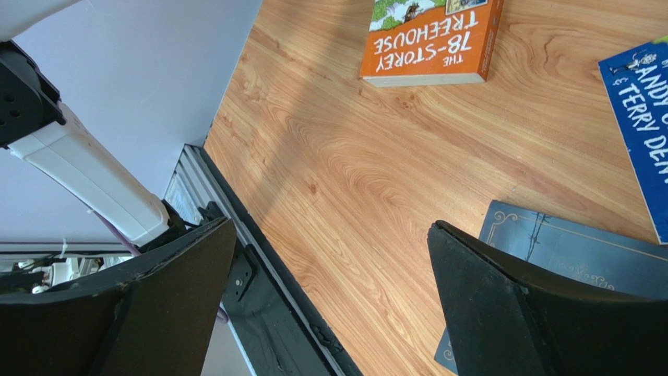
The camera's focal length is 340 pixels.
which way to nudge the arm for the bright blue book near (x=640, y=117), left or right
Answer: For the bright blue book near (x=640, y=117), it's right.
From the camera, how far is the bright blue book near (x=640, y=117)?
Answer: 8.5 in from the camera.
